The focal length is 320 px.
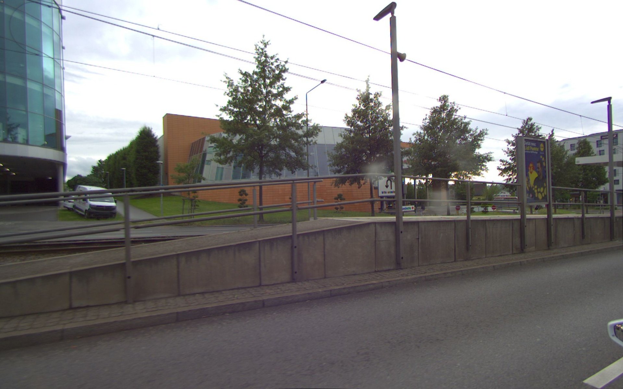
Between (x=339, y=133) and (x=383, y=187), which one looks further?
(x=383, y=187)

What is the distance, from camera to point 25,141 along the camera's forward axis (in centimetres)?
2794

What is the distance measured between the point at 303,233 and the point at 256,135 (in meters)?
18.2

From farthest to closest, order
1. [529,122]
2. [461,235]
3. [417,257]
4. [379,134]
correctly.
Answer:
[529,122] > [379,134] > [461,235] > [417,257]

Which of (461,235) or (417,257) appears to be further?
(461,235)

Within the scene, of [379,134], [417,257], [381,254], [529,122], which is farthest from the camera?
[529,122]

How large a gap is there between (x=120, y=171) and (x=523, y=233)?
7196 cm

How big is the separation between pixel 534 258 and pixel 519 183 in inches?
76.4

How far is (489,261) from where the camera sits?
728 cm

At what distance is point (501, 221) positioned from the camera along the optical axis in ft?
27.7

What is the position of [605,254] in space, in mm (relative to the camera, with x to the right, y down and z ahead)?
(8324, 1580, 9107)

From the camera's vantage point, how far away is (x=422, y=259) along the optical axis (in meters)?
6.89

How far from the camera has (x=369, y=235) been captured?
20.1 feet

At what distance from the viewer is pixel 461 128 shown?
119 ft

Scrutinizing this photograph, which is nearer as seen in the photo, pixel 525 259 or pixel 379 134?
pixel 525 259

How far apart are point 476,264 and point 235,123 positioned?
2179cm

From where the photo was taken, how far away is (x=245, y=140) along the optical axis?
2326cm

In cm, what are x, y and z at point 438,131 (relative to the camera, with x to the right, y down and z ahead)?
(1378, -694, 3527)

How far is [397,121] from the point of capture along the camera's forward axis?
643 centimetres

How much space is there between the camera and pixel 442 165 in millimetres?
36779

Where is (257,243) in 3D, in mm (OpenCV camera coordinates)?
(-886, 709, 5002)

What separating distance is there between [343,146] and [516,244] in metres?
24.8

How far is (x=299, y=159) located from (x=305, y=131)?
8.57ft
